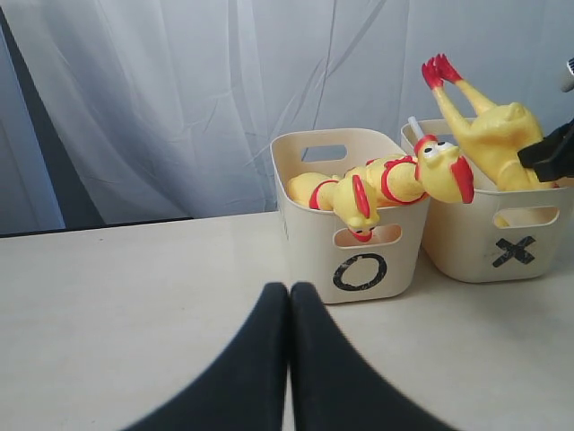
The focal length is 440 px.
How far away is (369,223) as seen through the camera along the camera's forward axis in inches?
14.35

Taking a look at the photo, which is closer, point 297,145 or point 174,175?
point 297,145

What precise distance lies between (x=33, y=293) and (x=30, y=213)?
58.9 centimetres

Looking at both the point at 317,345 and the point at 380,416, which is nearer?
the point at 380,416

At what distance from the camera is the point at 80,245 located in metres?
0.683

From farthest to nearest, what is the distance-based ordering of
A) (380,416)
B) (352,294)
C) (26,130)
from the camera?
1. (26,130)
2. (352,294)
3. (380,416)

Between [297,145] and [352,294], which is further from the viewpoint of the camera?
[297,145]

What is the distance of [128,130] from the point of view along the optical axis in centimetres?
87.1

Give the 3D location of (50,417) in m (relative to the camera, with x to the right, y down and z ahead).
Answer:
(-0.226, 0.214, 0.428)

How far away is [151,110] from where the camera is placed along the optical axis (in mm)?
823

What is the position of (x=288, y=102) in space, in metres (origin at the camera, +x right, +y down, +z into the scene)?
(0.005, -0.171, 0.817)

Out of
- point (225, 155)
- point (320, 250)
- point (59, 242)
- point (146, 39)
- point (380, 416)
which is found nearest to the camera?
point (380, 416)

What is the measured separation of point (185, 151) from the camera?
2.845 feet

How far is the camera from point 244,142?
0.853 meters

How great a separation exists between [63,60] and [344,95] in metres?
0.513

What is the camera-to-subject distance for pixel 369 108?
836 mm

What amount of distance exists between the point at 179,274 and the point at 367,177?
0.299m

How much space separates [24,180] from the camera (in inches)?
41.08

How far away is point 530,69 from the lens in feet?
2.713

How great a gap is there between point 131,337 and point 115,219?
58.9 cm

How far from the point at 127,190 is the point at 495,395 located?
2.707ft

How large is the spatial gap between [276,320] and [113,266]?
0.597 m

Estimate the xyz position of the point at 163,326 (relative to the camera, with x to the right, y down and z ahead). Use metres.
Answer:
(-0.146, 0.156, 0.530)
